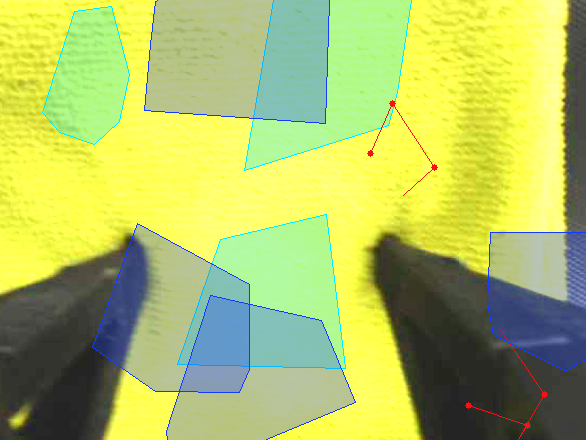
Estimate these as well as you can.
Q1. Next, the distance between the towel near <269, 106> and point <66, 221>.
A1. 5.1 centimetres

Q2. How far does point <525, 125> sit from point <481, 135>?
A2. 0.9 centimetres

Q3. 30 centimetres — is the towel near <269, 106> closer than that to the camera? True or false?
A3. true

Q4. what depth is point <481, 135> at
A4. 14.5 centimetres

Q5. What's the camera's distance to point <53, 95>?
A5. 14.0 centimetres

